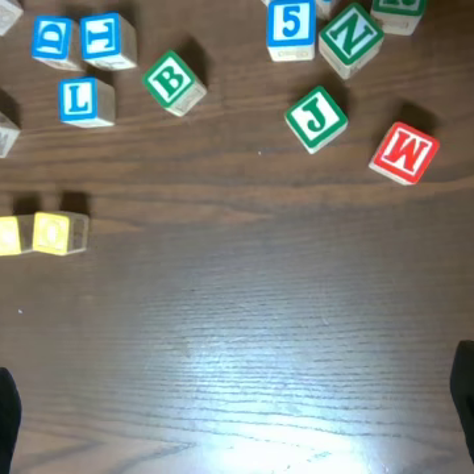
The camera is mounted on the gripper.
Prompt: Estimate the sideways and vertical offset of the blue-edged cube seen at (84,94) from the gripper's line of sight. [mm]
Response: For a straight-on approach to the blue-edged cube seen at (84,94), shift the end effector 100 millimetres left and 35 millimetres up.

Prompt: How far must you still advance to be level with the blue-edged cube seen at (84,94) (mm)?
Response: Looking down the gripper's axis, the fingertips are behind the blue-edged cube seen at (84,94) by 253 millimetres.

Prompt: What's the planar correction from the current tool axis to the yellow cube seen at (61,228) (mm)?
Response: The alignment correction needed for the yellow cube seen at (61,228) in gripper coordinates is 122 millimetres left and 59 millimetres down.

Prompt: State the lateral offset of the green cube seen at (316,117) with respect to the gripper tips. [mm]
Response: I need to move sideways to line up with the green cube seen at (316,117), and the move is 61 millimetres right.

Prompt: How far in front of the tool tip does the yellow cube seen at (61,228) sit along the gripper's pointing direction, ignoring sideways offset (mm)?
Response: To be level with the yellow cube seen at (61,228), the gripper must still advance 225 millimetres.

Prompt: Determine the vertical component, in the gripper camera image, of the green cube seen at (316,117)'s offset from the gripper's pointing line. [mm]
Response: For the arm to point straight at the green cube seen at (316,117), its up/down shift in the gripper's own frame is 26 millimetres up.

